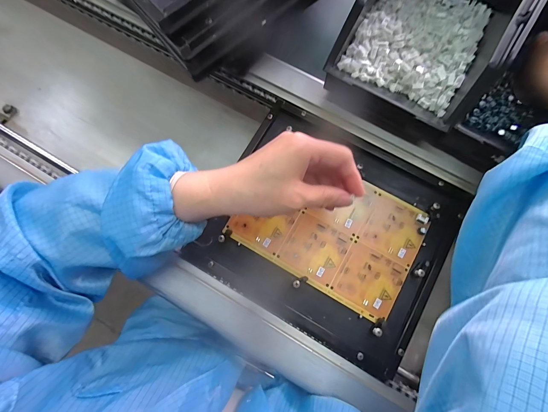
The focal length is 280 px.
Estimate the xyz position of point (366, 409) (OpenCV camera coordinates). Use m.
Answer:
(0.090, 0.198, 0.272)

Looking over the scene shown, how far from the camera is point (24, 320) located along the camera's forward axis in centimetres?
20.8

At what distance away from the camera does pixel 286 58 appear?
38.0cm

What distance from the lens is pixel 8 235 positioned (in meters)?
0.212

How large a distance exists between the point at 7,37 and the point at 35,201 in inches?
21.93

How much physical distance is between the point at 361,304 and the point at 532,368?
0.567 feet

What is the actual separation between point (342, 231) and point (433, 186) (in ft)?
0.412

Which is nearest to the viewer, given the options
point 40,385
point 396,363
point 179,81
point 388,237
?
point 40,385

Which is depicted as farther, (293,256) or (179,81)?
(179,81)

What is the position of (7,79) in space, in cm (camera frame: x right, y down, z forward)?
(-51.4, -24.4, 53.6)

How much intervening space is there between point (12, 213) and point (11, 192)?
3.2 cm

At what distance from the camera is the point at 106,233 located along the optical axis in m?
0.223

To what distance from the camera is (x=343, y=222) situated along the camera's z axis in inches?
13.26

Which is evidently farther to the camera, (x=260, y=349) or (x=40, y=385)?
(x=260, y=349)

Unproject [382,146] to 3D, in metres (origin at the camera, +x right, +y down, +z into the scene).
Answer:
(0.140, -0.076, 0.360)

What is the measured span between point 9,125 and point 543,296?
74.6 centimetres

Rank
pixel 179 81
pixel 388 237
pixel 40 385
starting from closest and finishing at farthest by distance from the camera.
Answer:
pixel 40 385 < pixel 388 237 < pixel 179 81

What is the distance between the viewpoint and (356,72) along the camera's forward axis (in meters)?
0.320

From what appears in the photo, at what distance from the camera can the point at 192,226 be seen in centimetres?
25.4

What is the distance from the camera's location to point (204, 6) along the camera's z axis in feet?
0.870

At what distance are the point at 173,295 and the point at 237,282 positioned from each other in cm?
7.2

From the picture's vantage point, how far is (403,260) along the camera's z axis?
0.326m
